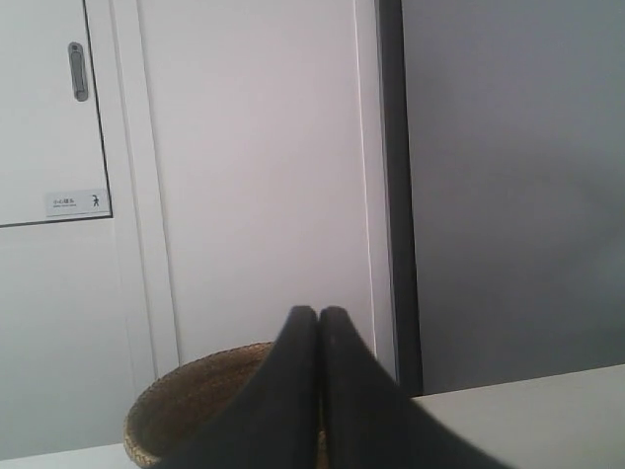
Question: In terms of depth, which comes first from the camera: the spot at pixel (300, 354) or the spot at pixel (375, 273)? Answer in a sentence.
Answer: The spot at pixel (300, 354) is the nearer one.

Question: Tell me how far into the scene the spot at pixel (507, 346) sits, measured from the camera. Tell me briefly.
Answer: 1.2 m from the camera.

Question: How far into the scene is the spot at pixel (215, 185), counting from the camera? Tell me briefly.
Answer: About 1.3 m from the camera.

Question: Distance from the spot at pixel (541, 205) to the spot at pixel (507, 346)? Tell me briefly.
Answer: Approximately 0.4 m.

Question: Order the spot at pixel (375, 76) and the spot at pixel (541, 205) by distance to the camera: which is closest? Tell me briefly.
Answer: Going with the spot at pixel (541, 205).

